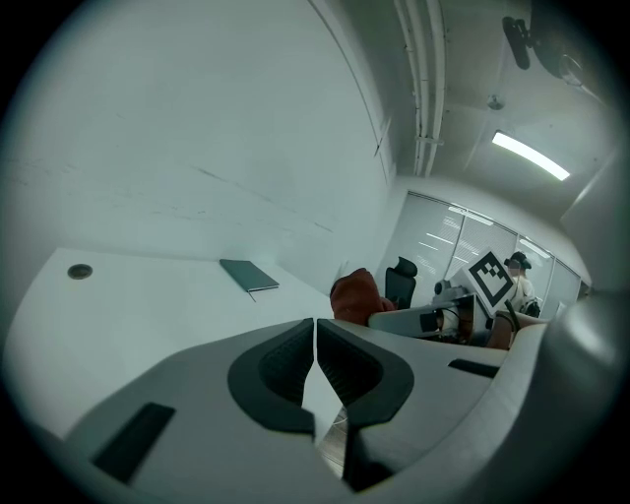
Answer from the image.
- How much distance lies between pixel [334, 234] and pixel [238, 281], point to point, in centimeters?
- Straight line: 102.9 centimeters.
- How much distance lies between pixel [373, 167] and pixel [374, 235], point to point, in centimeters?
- Straight line: 146.5 centimeters.
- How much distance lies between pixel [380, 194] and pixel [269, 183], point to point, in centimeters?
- Straight line: 210.7 centimeters.
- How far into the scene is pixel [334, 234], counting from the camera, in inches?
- Estimated at 54.1 inches.
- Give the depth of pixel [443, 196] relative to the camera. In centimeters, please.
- Estimated at 233.5 centimeters.
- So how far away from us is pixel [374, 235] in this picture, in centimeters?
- The camera is 280.7 centimeters from pixel [374, 235].
